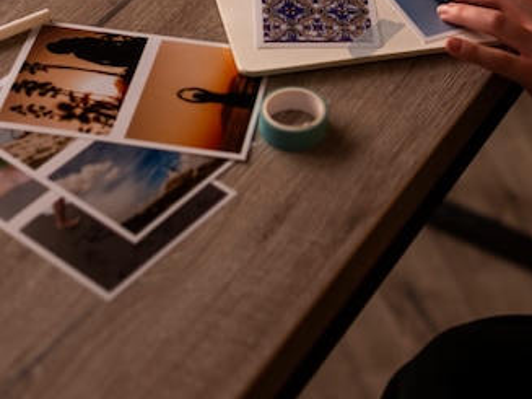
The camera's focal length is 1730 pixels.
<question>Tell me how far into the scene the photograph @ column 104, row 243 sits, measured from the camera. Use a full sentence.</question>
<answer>The distance between the lens and the photograph @ column 104, row 243 is 0.992 m.</answer>
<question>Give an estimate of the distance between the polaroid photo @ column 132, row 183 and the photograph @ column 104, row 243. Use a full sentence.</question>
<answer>From the polaroid photo @ column 132, row 183 to the photograph @ column 104, row 243 it is 0.045 m.</answer>
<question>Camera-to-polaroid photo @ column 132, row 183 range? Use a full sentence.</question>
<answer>Measured from the camera, the polaroid photo @ column 132, row 183 is 1.022 m away.</answer>
